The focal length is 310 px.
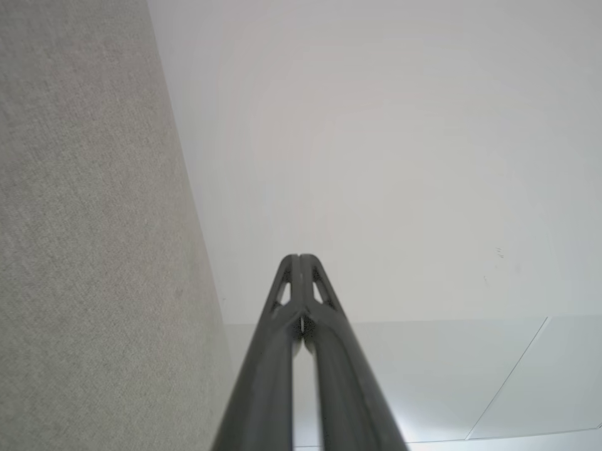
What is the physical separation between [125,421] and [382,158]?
0.492 meters

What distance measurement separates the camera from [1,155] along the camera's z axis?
5.50 inches

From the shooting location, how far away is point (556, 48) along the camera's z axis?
430 millimetres

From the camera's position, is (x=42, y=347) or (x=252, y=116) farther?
(x=252, y=116)

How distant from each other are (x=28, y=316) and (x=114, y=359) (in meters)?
0.083

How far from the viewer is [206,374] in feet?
1.329

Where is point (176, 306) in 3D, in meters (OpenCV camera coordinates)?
(-0.128, 0.083, 0.318)

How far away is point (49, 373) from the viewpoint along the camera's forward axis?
167 millimetres

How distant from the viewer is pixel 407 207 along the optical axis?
23.21 inches

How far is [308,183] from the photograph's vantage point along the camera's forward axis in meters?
0.573

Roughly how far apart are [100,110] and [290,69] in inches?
13.10

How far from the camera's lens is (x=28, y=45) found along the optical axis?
6.00 inches

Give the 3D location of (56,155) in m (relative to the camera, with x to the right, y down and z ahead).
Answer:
(-0.140, -0.040, 0.172)

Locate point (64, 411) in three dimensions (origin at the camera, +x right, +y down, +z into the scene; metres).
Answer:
(-0.138, 0.109, 0.177)

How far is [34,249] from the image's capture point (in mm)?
157

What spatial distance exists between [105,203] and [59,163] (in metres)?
0.044

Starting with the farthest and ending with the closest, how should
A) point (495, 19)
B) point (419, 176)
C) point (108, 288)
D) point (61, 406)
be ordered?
point (419, 176) → point (495, 19) → point (108, 288) → point (61, 406)

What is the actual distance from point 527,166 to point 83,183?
63.8cm

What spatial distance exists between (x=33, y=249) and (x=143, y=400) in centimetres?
16.3

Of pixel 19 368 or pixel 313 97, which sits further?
pixel 313 97

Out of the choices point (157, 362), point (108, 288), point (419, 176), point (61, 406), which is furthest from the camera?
point (419, 176)

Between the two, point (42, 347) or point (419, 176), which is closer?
point (42, 347)

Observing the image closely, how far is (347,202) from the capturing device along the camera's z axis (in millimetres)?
590
